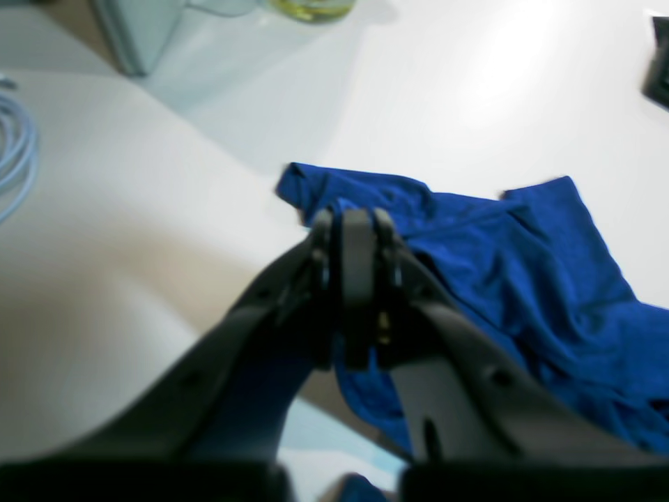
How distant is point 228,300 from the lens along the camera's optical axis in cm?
27.8

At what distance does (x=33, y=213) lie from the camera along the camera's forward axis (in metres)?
0.291

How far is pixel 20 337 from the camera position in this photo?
260 millimetres

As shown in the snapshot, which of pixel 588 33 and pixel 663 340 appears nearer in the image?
pixel 663 340

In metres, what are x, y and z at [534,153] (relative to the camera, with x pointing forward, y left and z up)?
(0.350, -0.189, 0.092)

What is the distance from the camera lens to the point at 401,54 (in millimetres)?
388

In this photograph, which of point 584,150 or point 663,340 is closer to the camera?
point 663,340

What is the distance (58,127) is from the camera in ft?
1.046

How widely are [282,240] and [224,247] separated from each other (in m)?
0.044

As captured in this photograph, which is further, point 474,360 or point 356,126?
point 356,126

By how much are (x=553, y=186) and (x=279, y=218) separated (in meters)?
0.244

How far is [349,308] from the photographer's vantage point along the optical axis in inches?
3.83

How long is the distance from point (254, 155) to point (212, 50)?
0.418ft

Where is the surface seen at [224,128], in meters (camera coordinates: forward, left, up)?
(0.336, 0.096, 0.107)

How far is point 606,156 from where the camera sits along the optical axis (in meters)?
0.357

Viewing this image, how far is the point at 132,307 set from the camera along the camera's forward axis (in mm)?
272

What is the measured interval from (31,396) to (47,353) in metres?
0.027

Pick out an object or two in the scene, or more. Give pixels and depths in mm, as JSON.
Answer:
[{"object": "blue cloth", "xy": [521, 279], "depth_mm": 292}]
